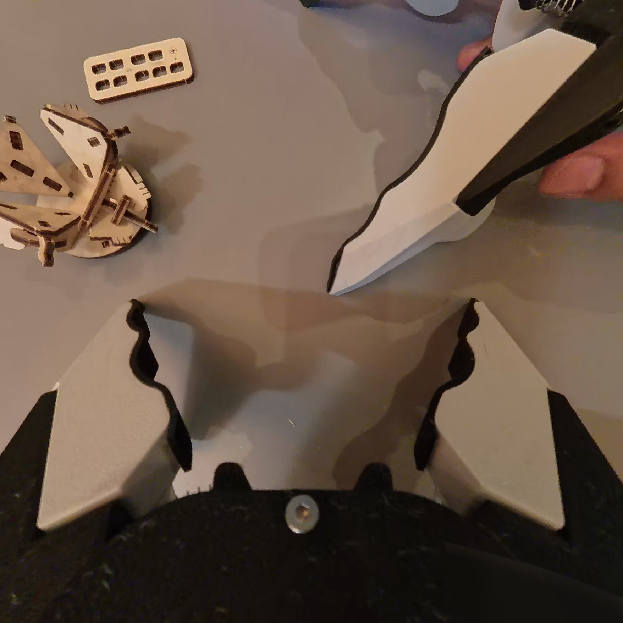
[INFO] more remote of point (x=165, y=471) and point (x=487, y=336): point (x=487, y=336)
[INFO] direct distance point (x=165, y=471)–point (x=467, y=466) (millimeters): 66
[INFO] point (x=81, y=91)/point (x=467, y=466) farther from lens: point (x=81, y=91)
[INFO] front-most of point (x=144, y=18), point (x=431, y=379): point (x=431, y=379)
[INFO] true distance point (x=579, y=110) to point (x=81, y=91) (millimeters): 215
